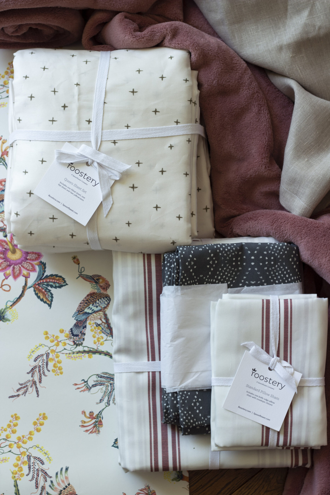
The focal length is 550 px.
is the folded sheet set at (x=186, y=400) over 40 centimetres wide
Reply YES or NO.
NO

Give me the width of the roostery hang tag at (x=71, y=188), please. (in cm) Roughly is fine. Write numbers in words.
Eight centimetres

Distance of the folded sheet set at (x=186, y=400) relative to the roostery hang tag at (x=71, y=188)? (in cm) Roughly is fine. Write numbers in words.
Thirty-one centimetres

